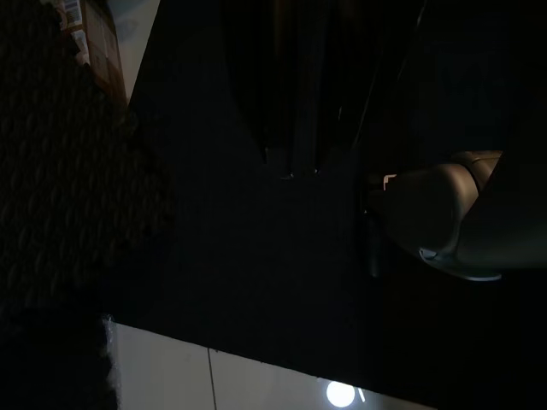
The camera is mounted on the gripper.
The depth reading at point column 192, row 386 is 61.3 cm.
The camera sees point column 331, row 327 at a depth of 59.3 cm.
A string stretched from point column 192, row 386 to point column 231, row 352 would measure 9.5 cm.
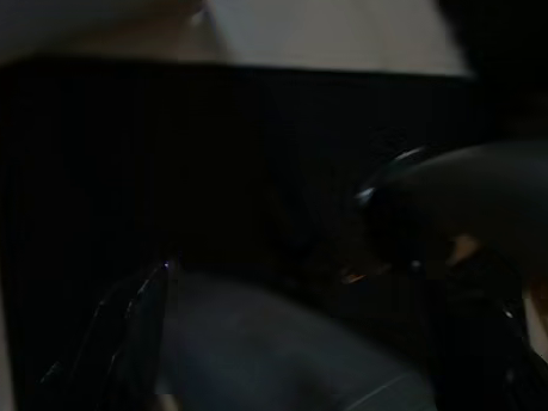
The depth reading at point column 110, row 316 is 8.5 cm.
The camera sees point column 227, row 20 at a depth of 73.4 cm.
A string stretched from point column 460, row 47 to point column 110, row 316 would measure 102.4 cm.
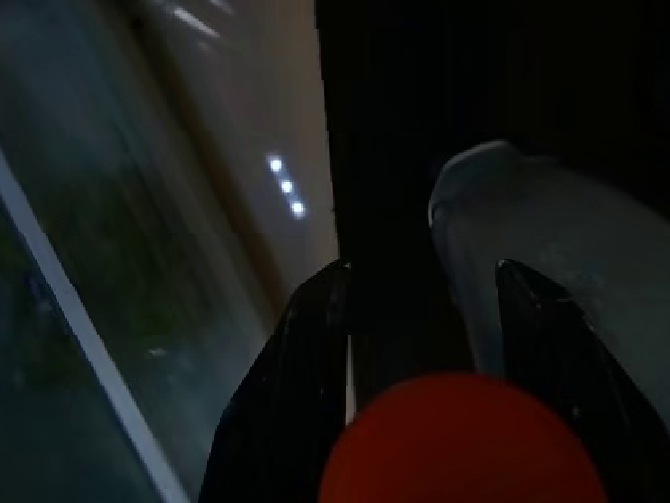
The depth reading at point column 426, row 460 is 6.5 cm.
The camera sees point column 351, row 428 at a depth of 7.0 cm.
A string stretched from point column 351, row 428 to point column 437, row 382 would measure 1.1 cm.
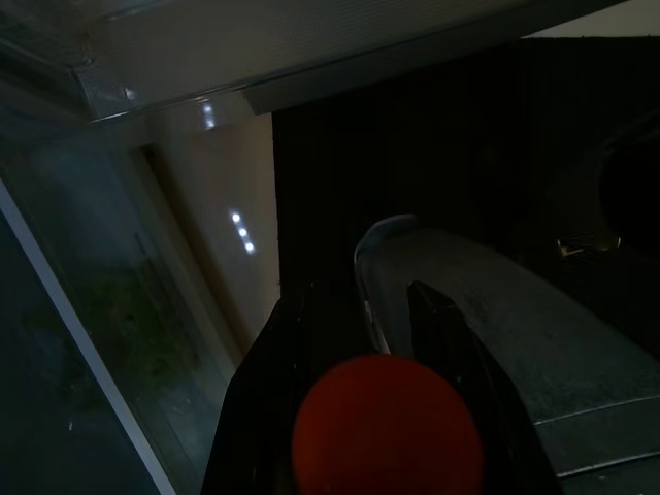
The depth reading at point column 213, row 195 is 53.4 cm.
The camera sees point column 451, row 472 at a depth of 5.9 cm.
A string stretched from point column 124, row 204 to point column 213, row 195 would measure 12.1 cm.
